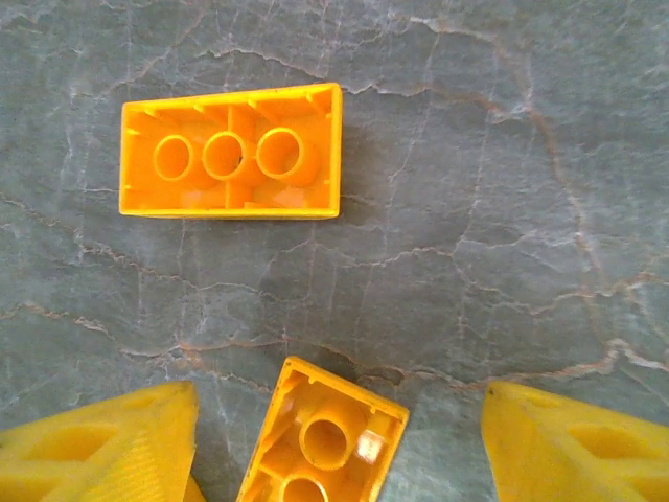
According to the wrist camera, the long brick at pixel (x=230, y=152) sits relative to the claw's center line at 0.047 metres up.
From the hand's current position, the long brick at pixel (x=230, y=152) is to the left.
The side-to-side move that centers the gripper on the short brick at pixel (x=324, y=439) is 0.004 metres left.
The TCP, moving up or down in the tool frame to center on the short brick at pixel (x=324, y=439), needs to go 0.016 metres down.
